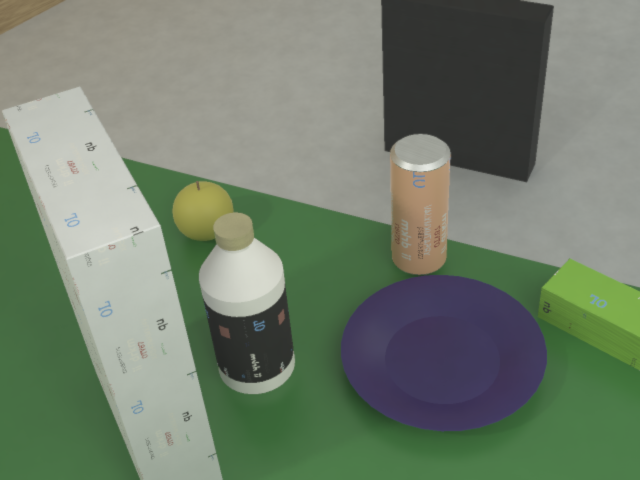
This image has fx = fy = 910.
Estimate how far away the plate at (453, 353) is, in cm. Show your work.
Real size ≈ 17.4 cm
Edge pixels: (341, 353), (546, 353)
Apparent size = 546 − 341 = 205 px
Distance = focal length × real size / apparent size = 910 × 17.4 / 205 = 77.2 cm
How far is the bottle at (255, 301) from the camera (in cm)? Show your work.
Real size ≈ 6.6 cm
Edge pixels: (205, 309), (286, 297)
Apparent size = √((286 − 205)² + (309 − 297)²) = 82 px
Distance = focal length × real size / apparent size = 910 × 6.6 / 82 = 73.2 cm
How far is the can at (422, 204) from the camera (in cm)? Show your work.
Real size ≈ 5.2 cm
Edge pixels: (391, 204), (448, 204)
Apparent size = 448 − 391 = 57 px
Distance = focal length × real size / apparent size = 910 × 5.2 / 57 = 83.0 cm
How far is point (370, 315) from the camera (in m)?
0.82
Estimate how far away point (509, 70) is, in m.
2.23
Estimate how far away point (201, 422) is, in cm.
65.2
